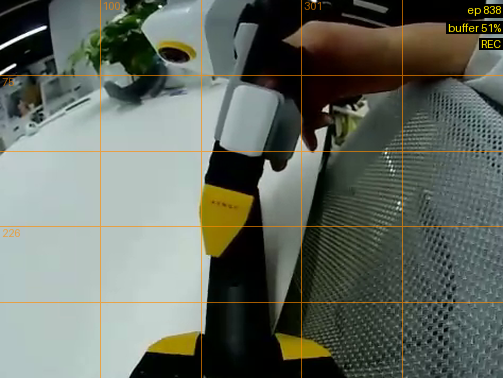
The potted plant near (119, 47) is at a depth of 44 cm.
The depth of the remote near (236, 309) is 10 cm.
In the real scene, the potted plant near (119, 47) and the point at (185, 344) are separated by 68 cm, point to point.
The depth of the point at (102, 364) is 9 cm.
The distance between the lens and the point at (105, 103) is 57 cm.
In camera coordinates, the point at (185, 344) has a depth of 8 cm.
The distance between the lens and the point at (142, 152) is 29 cm.
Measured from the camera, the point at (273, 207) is 20 cm away.
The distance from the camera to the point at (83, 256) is 15 cm.
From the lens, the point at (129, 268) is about 15 cm away.
